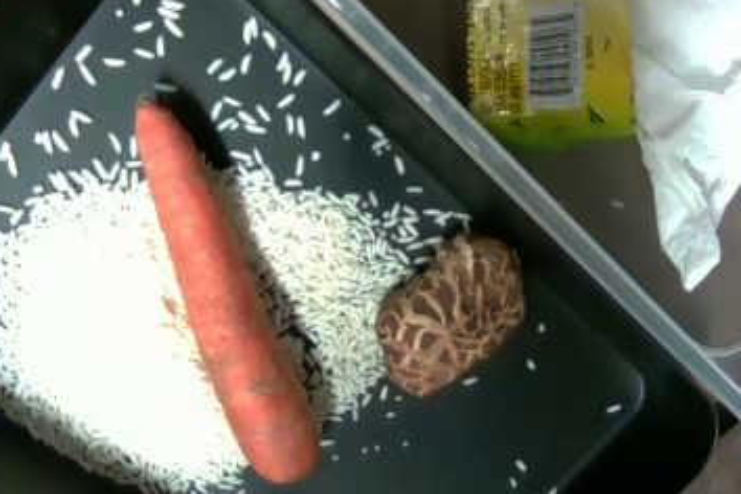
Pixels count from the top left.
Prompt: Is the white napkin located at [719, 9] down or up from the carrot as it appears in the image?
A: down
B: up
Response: B

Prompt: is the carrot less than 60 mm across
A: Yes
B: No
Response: A

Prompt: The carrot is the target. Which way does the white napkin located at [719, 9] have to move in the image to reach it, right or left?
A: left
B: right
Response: A

